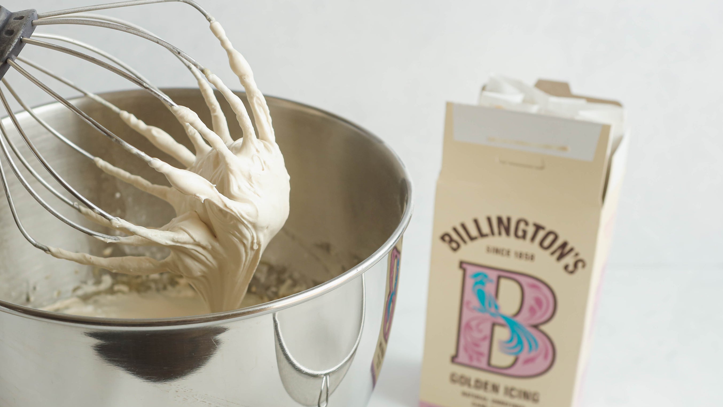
[request] i need the depth for the carton of icing sugar
Answer in a sentence.
[reply] In camera coordinates, the carton of icing sugar has a depth of 513 mm.
[request] Estimate the distance from the camera to the point at (8,330). Answer in a sentence.
[reply] From the lens, the point at (8,330) is about 351 mm away.
[request] Of the carton top flap near (525,151) and the point at (269,209), which is a longer way from the camera? Answer in a sentence.
[reply] Between the carton top flap near (525,151) and the point at (269,209), the more distant from the lens is the carton top flap near (525,151).
[request] How far back from the lens is the point at (307,201)? Answer in a sentence.
[reply] In this image, the depth of the point at (307,201) is roughly 520 mm.
